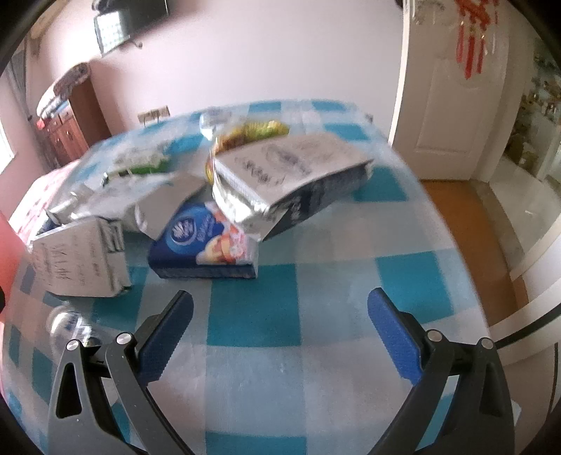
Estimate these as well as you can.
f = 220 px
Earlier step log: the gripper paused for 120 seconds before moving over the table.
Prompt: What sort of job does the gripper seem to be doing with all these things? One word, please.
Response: Sorting

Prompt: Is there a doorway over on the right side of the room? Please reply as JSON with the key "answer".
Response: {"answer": "yes"}

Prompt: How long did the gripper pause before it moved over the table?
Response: 120 seconds

Prompt: Check whether the distance from the camera to point x=256, y=238 exceeds 11 inches.
Response: No.

Prompt: What's the camera's distance to point x=262, y=408?
Response: Approximately 3.3 inches.

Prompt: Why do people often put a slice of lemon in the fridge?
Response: A slice of lemon can help freshen up unpleasant smells in the fridge.

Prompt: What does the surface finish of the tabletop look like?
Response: It looks smooth and slightly glossy, with soft reflections on it.

Prompt: What depth would a depth sensor at the camera report for the spot at x=207, y=245?
Response: Approximately 5.0 inches.

